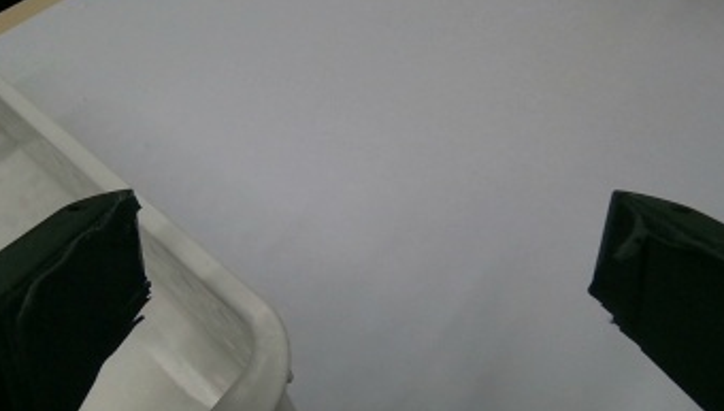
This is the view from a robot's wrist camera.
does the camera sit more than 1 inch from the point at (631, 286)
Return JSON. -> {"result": true}
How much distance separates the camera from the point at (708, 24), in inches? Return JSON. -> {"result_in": 10.3}
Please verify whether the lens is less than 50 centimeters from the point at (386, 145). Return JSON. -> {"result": true}
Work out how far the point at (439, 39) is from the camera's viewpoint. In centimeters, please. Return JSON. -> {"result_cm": 27.8}
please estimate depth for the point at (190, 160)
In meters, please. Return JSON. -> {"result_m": 0.239}
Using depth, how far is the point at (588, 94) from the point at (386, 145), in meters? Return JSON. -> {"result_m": 0.106}
